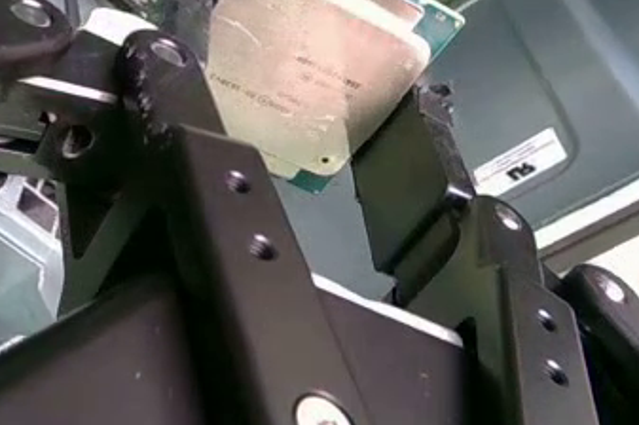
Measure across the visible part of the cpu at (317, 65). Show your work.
Actual size ~ 4.2 cm
Edge pixels: (212, 5), (393, 109)
Size in the image = sqrt((393 - 212)**2 + (109 - 5)**2) = 209 px
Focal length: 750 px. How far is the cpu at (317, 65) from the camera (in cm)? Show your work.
Depth = focal length * actual size / size in the image = 750 * 4.2 / 209 = 15.1 cm
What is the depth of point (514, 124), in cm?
26.1
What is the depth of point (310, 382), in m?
0.066
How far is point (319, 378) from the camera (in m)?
0.067
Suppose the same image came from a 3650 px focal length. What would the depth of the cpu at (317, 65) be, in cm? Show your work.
Depth = focal length * actual size / size in the image = 3650 * 4.2 / 209 = 73.3 cm
